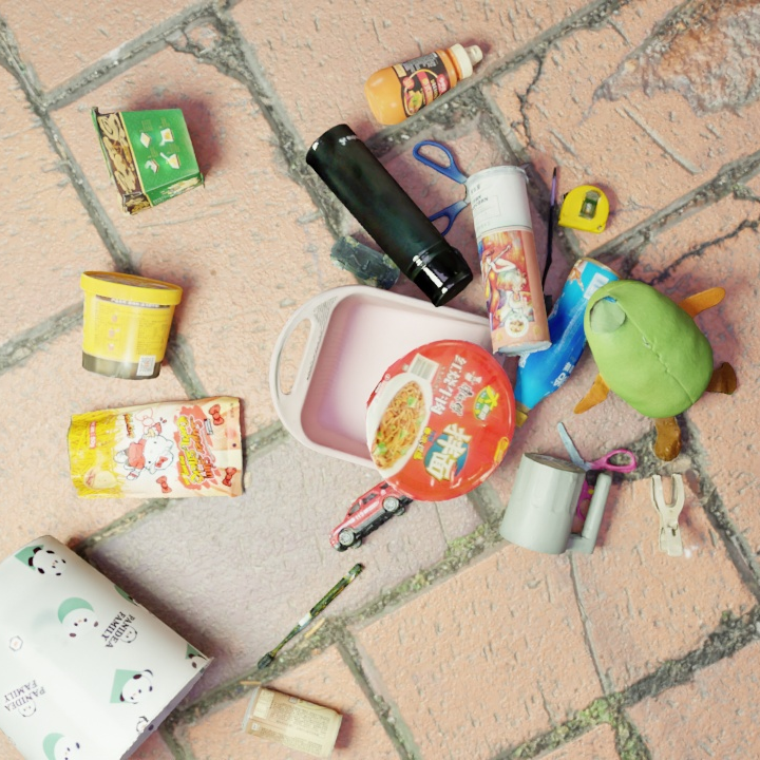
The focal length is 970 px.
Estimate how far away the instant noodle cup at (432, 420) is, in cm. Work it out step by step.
Opposite edges: (440, 340), (440, 501)
Actual size parallel to the image plane ~ 18.9 cm
Size in the image = 501 - 340 = 161 px
Depth = focal length * actual size / size in the image = 970 * 18.9 / 161 = 113.9 cm
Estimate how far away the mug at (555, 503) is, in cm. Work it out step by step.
Opposite edges: (511, 494), (602, 519)
Actual size parallel to the image plane ~ 11.6 cm
Size in the image = sqrt((602 - 511)**2 + (519 - 494)**2) = 94 px
Depth = focal length * actual size / size in the image = 970 * 11.6 / 94 = 119.7 cm
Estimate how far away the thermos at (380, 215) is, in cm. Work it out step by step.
Opposite edges: (319, 136), (458, 295)
Actual size parallel to the image plane ~ 25.4 cm
Size in the image = sqrt((458 - 319)**2 + (295 - 136)**2) = 211 px
Depth = focal length * actual size / size in the image = 970 * 25.4 / 211 = 116.8 cm
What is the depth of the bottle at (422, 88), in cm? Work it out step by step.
Opposite edges: (368, 107), (482, 50)
Actual size parallel to the image plane ~ 15.4 cm
Size in the image = sqrt((482 - 368)**2 + (107 - 50)**2) = 127 px
Depth = focal length * actual size / size in the image = 970 * 15.4 / 127 = 117.6 cm
